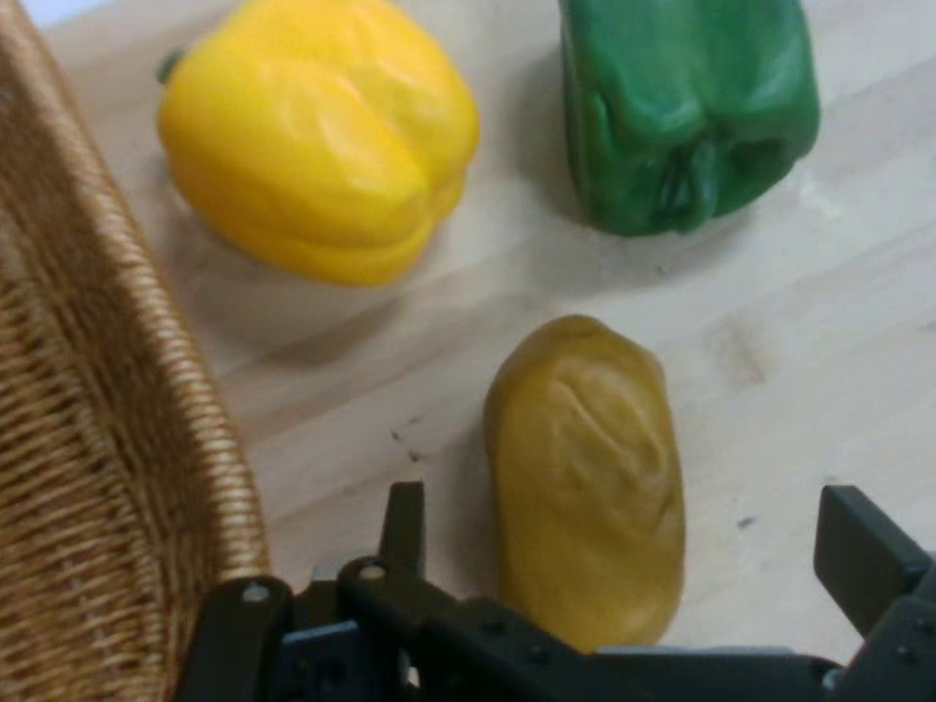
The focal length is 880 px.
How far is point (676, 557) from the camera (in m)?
0.205
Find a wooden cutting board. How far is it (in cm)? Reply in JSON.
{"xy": [787, 318], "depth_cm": 26.6}
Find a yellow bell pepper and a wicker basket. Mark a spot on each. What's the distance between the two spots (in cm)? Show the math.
Yellow bell pepper: pixel (319, 127), depth ≈ 21.4 cm
Wicker basket: pixel (127, 497), depth ≈ 25.4 cm
Gap in the image plane ≈ 11.4 cm
Depth gap = 25.4 - 21.4 = 4.0 cm
Straight-line distance = sqrt(gap in the image plane^2 + depth gap^2) = sqrt(11.4^2 + 4.0^2) = 12.1 cm
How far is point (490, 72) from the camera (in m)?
0.289
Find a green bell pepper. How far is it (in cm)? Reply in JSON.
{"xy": [693, 94], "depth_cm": 22.0}
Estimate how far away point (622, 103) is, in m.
0.221
